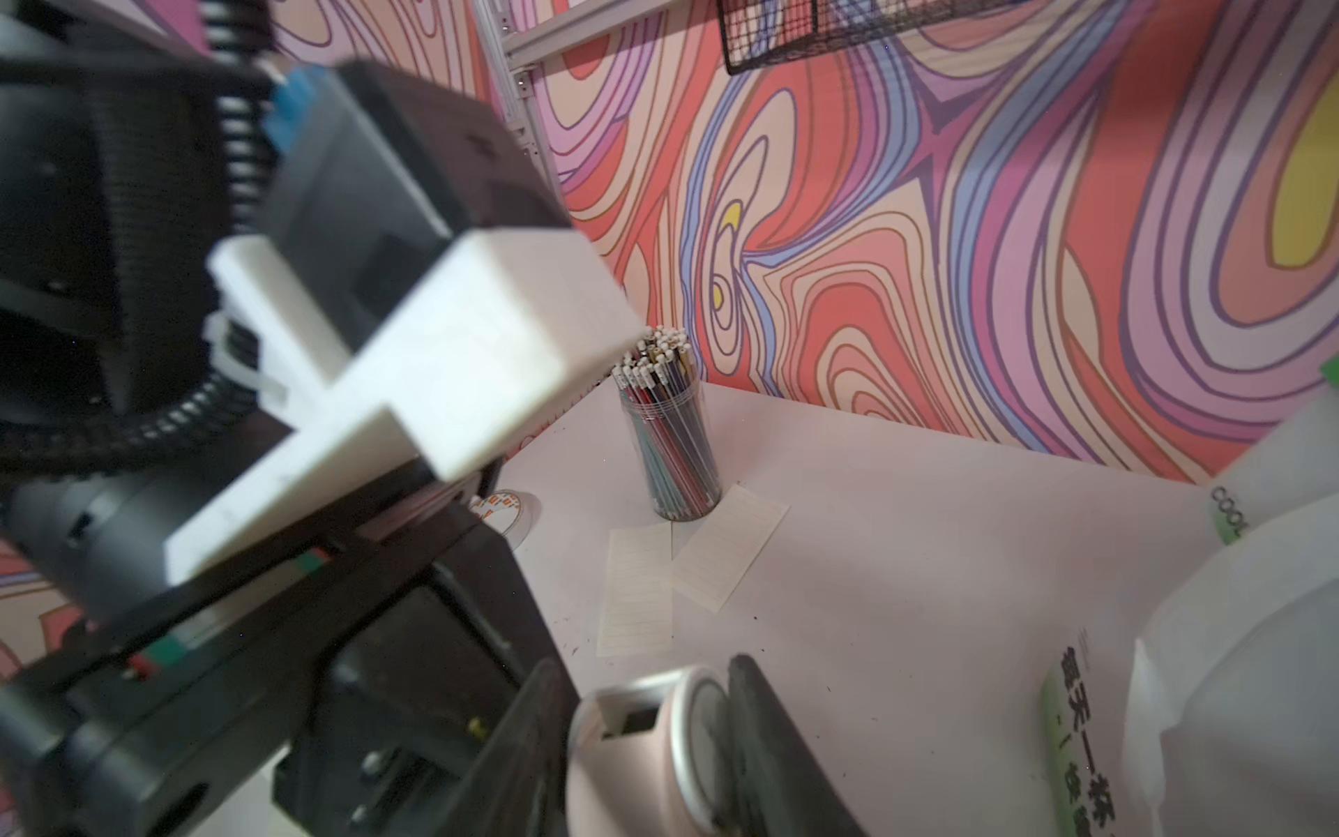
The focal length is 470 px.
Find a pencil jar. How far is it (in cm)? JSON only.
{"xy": [657, 376], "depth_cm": 42.5}
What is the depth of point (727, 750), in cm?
8.8
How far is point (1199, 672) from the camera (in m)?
0.171
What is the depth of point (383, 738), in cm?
9.1
